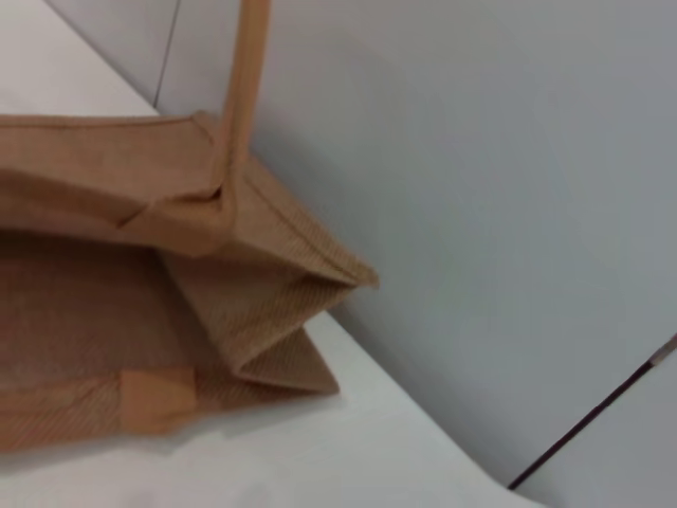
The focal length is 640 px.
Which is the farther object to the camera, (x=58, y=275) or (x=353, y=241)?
(x=353, y=241)

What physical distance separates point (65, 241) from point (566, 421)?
1.000 feet

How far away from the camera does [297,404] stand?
361mm

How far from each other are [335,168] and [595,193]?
0.17 metres

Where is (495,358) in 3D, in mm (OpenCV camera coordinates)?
(91, 63, 388)

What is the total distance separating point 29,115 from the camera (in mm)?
440

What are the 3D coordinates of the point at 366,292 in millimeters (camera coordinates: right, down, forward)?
(15, 26, 441)

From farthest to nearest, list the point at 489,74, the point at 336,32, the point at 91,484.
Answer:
the point at 336,32 → the point at 489,74 → the point at 91,484

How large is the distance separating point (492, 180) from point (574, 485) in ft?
0.63

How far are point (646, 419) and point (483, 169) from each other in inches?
6.24

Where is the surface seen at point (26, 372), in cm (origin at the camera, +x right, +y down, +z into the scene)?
(-14.4, 5.3, 29.4)

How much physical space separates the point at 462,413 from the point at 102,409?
8.93 inches

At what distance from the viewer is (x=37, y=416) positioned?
0.928 ft

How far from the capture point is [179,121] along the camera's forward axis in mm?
490

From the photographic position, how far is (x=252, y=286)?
1.150 ft

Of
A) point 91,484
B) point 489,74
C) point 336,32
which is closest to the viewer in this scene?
point 91,484

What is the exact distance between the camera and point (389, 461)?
35.7 centimetres

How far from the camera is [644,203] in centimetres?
30.5

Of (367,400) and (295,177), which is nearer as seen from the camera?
(367,400)

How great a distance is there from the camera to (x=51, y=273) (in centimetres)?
34.7

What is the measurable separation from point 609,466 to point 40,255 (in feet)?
1.11

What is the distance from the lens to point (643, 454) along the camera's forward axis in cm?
35.1
